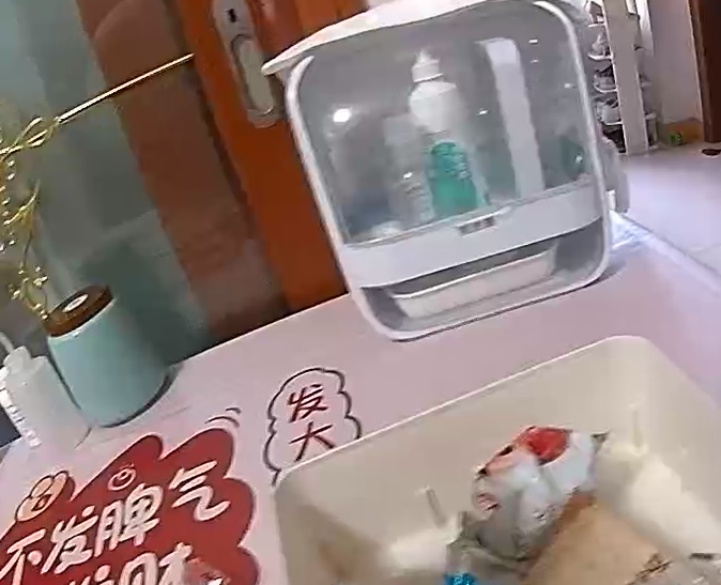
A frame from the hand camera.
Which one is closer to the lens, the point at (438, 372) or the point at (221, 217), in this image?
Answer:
point at (438, 372)
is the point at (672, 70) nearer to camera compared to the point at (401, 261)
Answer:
no
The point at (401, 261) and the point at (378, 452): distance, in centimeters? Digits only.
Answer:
23.0
